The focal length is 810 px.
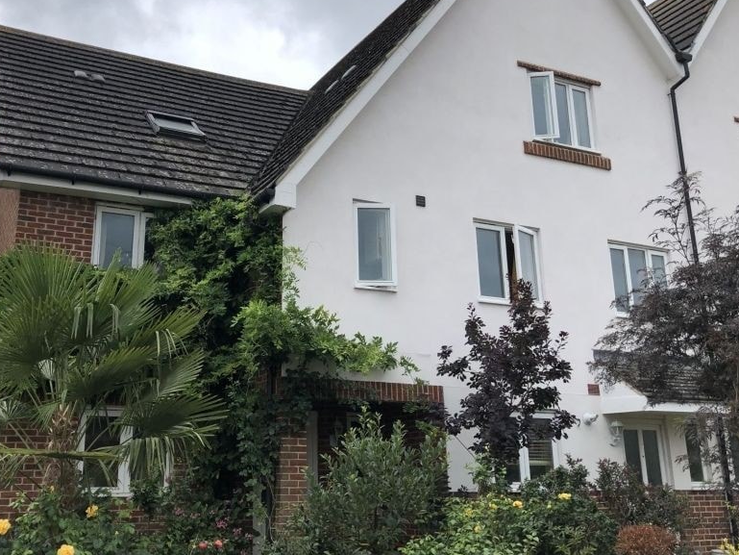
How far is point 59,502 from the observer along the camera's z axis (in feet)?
22.6

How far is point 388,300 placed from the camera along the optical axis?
11.7 m

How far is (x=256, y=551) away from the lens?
33.7 ft

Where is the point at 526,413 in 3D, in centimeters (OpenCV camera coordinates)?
(196, 171, 1045)

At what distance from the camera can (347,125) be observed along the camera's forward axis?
1177 cm

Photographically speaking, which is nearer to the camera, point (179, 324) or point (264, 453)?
point (179, 324)

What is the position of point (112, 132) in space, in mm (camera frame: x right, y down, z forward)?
(-3991, -2256, 12289)

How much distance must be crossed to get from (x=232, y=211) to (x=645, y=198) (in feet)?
25.1

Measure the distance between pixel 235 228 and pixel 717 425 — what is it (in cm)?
638

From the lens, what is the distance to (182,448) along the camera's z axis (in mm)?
8522

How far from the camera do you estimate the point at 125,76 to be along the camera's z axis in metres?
14.8

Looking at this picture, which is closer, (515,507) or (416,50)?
(515,507)

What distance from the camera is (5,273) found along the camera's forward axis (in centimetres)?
839

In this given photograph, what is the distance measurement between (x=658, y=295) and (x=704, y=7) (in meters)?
9.36

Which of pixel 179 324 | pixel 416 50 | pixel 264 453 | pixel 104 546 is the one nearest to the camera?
pixel 104 546

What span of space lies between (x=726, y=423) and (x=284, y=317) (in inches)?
203

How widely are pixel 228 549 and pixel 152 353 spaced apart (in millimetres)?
3085

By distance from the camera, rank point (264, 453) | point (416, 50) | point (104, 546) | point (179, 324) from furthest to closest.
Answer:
point (416, 50) → point (264, 453) → point (179, 324) → point (104, 546)

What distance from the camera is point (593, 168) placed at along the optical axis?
14257mm

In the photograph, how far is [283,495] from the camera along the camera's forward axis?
33.8 ft

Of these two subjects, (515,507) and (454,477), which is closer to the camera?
(515,507)

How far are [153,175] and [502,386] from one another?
223 inches

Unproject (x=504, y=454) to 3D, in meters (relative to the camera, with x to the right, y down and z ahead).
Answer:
(1.65, 2.18, 10.24)
